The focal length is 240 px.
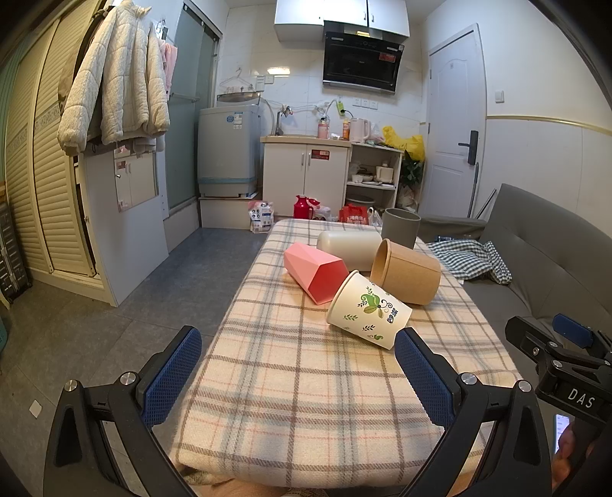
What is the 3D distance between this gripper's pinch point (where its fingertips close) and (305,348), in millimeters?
132

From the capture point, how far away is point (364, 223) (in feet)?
6.123

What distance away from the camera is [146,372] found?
6.6 centimetres

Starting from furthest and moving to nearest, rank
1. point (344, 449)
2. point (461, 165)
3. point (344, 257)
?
point (461, 165)
point (344, 257)
point (344, 449)

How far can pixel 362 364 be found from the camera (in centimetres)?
22.9

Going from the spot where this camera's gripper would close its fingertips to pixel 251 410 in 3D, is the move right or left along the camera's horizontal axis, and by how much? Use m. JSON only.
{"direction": "left", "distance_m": 0.040}

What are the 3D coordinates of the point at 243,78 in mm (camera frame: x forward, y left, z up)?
(1802, 545, 1854)

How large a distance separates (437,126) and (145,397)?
7.892 ft

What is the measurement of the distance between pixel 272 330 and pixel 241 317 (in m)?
0.045

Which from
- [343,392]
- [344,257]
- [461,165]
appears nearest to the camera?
[343,392]

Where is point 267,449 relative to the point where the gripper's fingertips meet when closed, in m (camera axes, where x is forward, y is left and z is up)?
(0.011, 0.023, -0.114)

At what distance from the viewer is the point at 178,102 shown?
4.209ft

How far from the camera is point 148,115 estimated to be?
2.423 feet

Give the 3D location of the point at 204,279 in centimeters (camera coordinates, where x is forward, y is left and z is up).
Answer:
(127.2, 52.8, -10.2)

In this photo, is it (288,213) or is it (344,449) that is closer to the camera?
(344,449)

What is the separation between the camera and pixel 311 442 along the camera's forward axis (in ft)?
0.494

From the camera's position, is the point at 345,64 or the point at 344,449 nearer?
the point at 344,449

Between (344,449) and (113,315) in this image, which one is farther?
(113,315)

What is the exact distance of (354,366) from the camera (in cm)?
22.5

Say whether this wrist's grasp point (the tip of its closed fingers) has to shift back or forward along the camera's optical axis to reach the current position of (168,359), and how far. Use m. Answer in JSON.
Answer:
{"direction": "back", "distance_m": 0.055}

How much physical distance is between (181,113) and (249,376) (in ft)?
6.243

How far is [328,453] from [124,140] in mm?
1356

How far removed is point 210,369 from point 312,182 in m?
1.869

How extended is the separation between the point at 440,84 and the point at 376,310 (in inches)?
92.97

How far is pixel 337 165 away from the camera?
1.822 meters

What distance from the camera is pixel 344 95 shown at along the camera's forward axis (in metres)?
1.852

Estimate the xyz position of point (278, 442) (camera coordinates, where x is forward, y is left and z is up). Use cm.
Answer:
(14.9, 1.5, -14.6)
